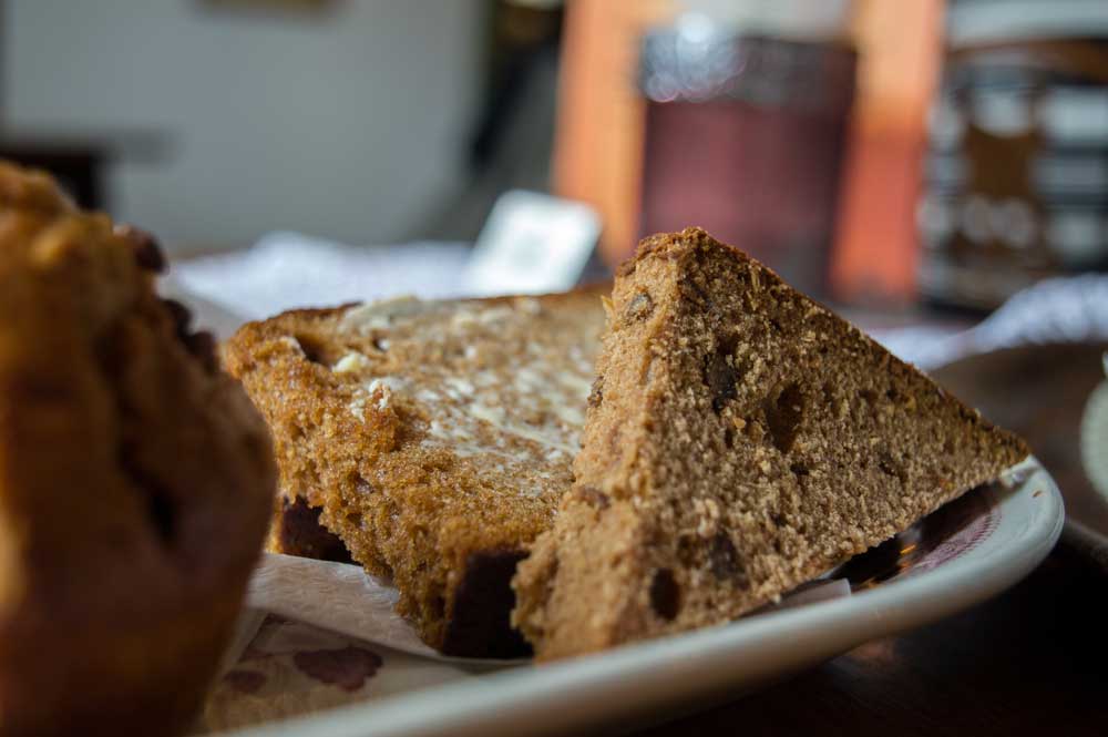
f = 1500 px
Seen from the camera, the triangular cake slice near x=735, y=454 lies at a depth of 0.211 meters.
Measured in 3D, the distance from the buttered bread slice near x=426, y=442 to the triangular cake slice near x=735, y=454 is 0.053 meters.
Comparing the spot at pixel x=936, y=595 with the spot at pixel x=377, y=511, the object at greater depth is the spot at pixel x=377, y=511.
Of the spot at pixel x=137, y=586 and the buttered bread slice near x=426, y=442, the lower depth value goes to the spot at pixel x=137, y=586.
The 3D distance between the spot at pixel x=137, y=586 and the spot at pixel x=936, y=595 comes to 0.099 meters.
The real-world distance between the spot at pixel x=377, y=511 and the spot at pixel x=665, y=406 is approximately 0.049 meters.
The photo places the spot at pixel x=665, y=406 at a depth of 0.206 meters.
